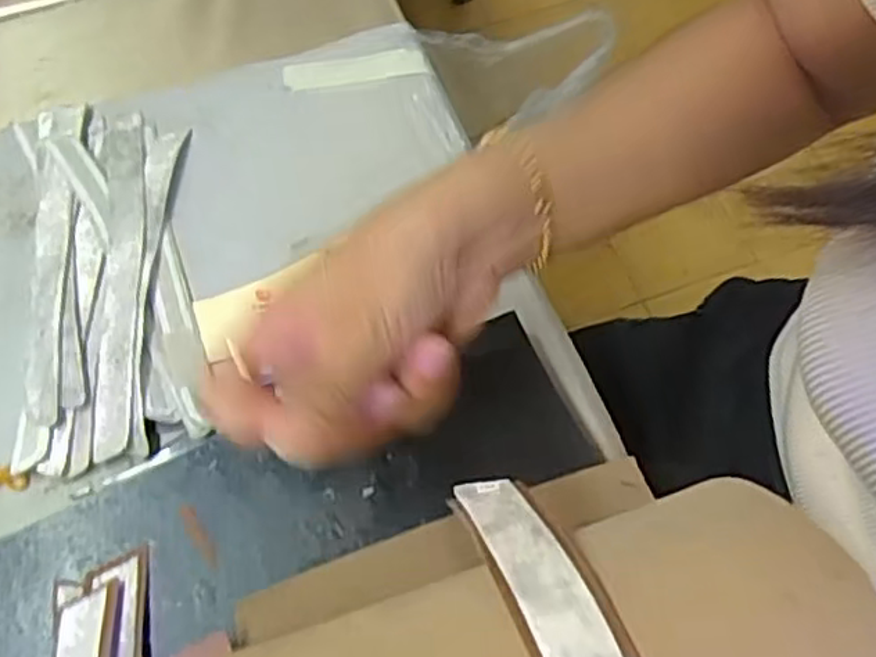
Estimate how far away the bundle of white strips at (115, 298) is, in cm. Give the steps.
Endpoints: (97, 113), (97, 467)
True size ≈ 18.2 cm
Size in pixels = 467 - 113 = 354 px
Focal length ≈ 800 px
Distance from the camera = focal length · true size / size in pixels = 800 · 18.2 / 354 = 41.1 cm
